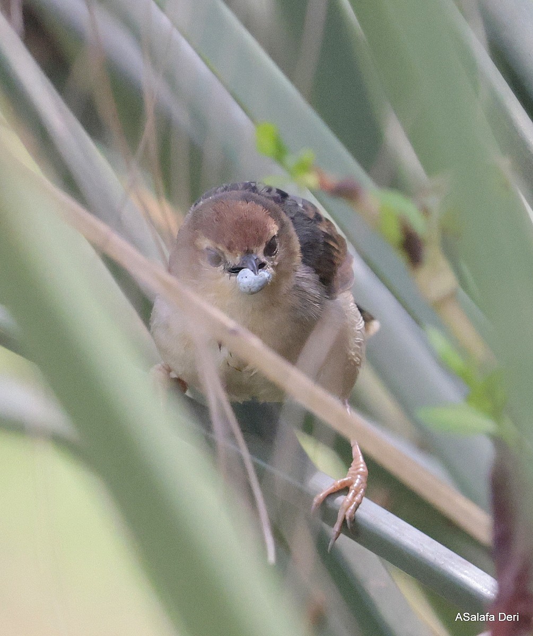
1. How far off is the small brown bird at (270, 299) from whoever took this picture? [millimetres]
I'd estimate 178 millimetres.
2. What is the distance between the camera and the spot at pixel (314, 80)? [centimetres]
Its depth is about 15.7 centimetres.
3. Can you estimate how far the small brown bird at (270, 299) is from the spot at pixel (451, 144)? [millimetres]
Close to 84 millimetres.
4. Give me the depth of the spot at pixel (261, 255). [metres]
Close to 0.174 metres.
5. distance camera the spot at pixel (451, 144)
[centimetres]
9.7 centimetres, roughly.
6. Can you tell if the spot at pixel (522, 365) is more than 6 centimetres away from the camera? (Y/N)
Y
